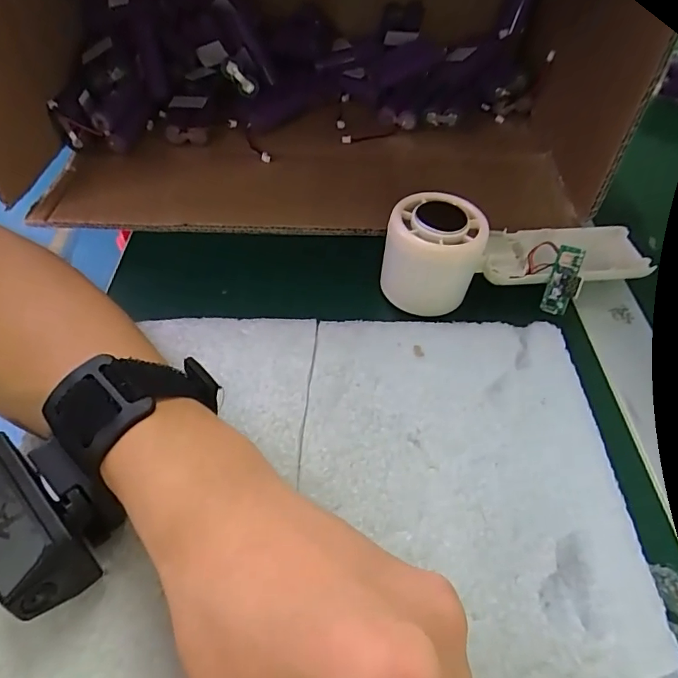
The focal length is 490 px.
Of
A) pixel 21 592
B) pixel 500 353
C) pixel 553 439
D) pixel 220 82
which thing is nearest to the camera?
pixel 21 592

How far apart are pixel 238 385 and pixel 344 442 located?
63 mm

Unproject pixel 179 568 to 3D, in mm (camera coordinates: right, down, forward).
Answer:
(-47, 68, 143)

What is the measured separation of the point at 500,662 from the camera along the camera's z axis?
0.179 metres

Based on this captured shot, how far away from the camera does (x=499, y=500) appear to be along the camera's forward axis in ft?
0.715

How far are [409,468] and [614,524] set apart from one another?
0.294 ft

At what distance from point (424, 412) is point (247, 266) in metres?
0.189

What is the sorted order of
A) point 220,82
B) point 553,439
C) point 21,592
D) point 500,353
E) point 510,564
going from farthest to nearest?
1. point 220,82
2. point 500,353
3. point 553,439
4. point 510,564
5. point 21,592

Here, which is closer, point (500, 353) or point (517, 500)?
point (517, 500)

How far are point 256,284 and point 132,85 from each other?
0.219m

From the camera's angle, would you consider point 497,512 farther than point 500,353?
No

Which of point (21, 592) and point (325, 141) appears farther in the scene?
point (325, 141)

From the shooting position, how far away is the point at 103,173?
39.2 cm

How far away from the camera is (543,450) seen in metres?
0.233

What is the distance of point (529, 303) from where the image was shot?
0.964 ft

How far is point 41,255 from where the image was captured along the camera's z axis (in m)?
0.259

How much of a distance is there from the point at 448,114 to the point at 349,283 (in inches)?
7.12

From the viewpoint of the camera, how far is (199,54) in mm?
459

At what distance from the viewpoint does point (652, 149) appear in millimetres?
508

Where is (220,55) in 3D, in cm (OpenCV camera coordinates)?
(-11.0, -26.3, 45.1)

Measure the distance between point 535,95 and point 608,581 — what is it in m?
0.407

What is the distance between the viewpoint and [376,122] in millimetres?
433

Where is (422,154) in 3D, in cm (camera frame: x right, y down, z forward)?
(7.4, -16.3, 43.0)
